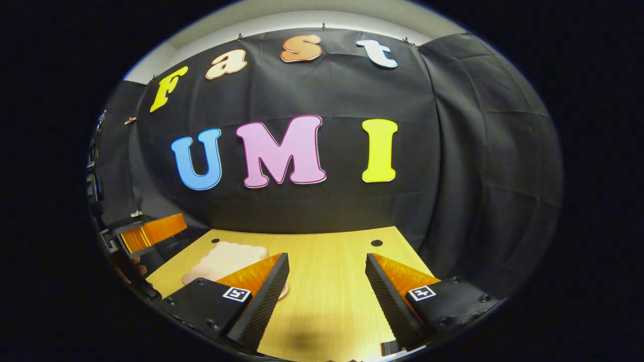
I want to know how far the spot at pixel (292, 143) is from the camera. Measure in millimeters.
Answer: 619 millimetres.
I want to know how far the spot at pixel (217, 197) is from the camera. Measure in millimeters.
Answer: 677 millimetres.
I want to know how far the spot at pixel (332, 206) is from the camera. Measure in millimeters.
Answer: 723 millimetres.
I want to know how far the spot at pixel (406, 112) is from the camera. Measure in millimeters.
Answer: 622 millimetres.
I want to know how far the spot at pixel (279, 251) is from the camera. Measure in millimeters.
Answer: 665 millimetres.
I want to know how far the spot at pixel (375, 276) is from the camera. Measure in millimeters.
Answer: 108 millimetres.
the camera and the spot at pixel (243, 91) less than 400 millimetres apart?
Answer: no
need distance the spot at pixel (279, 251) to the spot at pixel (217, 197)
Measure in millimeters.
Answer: Around 423 millimetres.
